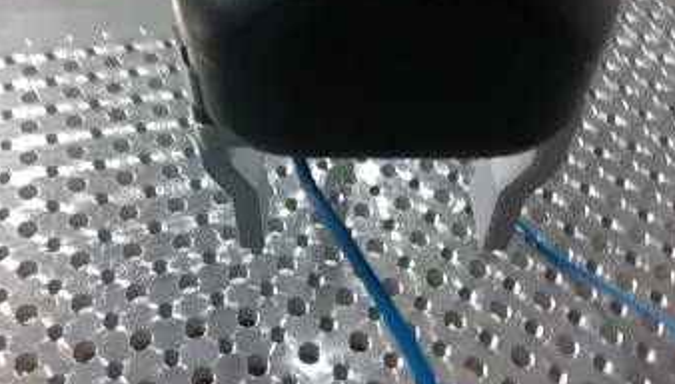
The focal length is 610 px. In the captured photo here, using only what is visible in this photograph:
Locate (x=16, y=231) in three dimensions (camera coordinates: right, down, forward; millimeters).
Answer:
(-133, 16, 251)

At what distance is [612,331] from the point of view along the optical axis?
0.811 ft

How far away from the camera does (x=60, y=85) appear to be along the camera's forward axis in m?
0.305

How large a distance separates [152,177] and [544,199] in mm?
183

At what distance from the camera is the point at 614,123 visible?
0.327 m

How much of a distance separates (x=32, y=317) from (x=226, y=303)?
72 mm

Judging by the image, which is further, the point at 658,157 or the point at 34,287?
the point at 658,157

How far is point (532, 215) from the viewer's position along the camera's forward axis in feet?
0.925

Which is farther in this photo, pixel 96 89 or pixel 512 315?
pixel 96 89

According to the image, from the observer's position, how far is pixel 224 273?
0.809 ft

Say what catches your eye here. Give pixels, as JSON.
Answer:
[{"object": "blue cable", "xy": [370, 283]}]

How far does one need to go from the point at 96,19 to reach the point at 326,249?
0.636 feet

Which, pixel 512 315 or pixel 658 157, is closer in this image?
pixel 512 315

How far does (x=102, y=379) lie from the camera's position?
0.217 metres

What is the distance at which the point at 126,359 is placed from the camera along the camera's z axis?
0.222m

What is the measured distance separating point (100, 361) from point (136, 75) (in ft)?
0.517

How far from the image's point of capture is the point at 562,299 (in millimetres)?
254

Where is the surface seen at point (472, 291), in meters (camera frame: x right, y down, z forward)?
(0.056, 0.041, 0.253)
